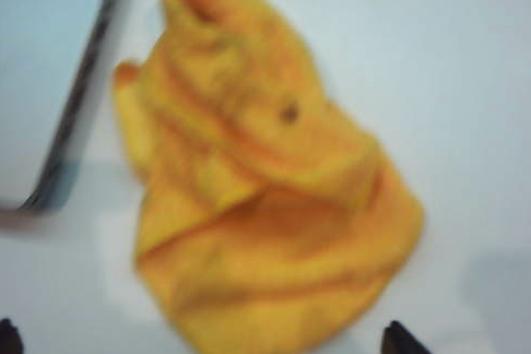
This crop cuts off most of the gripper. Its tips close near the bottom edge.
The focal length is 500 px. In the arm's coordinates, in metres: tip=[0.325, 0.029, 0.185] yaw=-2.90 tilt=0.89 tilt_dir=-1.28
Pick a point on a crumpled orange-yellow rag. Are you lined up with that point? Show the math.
Crumpled orange-yellow rag: pixel (252, 201)
Where the gripper would land if lowered straight down: (252, 330)
Gap right in the image ≈ 0.000 m
Gap up in the image ≈ 0.061 m
Image right, in the arm's axes = (cos(yaw), sin(yaw)) = (cos(-2.90), sin(-2.90)) = (-0.971, -0.239)
Image up, in the arm's axes = (-sin(yaw), cos(yaw)) = (0.239, -0.971)
Move = gap right * image right + gap up * image up = 0.000 * (-0.971, -0.239) + 0.061 * (0.239, -0.971) = (0.015, -0.059) m
Target = tip + move = (0.325, 0.029) + (0.015, -0.059) = (0.340, -0.030) m
Length of the move = sqrt(0.015^2 + (-0.059)^2) = 0.061 m
Lined up (within 0.02 m)? 0.061 >= 0.02, so no
